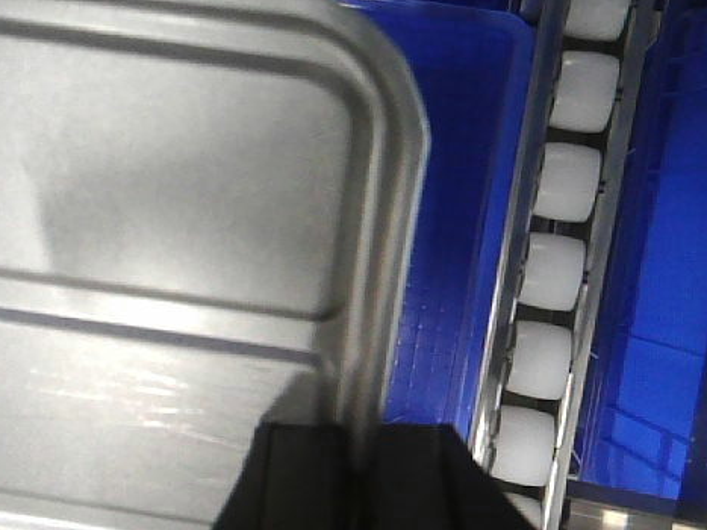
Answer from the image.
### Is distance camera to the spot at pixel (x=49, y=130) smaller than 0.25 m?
Yes

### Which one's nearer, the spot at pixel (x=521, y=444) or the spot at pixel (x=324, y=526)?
The spot at pixel (x=324, y=526)

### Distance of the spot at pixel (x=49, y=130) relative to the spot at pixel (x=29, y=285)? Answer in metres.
0.027 m

